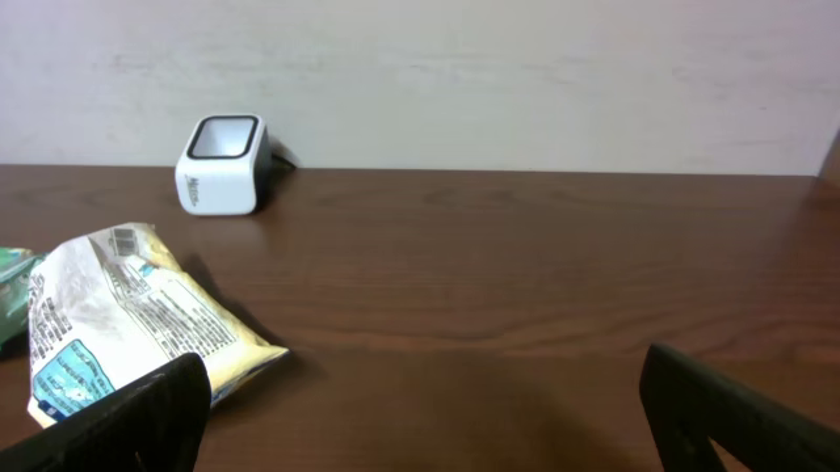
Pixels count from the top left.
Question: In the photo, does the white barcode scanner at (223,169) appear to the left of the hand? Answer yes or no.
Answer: Yes.

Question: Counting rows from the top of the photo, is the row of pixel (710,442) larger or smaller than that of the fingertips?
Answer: Larger.

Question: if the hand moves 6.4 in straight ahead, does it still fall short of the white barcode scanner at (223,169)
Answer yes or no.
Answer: Yes.

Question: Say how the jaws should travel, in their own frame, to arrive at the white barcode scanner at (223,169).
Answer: Left by 8.4 in, down by 2.3 in and forward by 15.0 in.

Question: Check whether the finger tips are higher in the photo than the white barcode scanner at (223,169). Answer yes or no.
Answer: No.

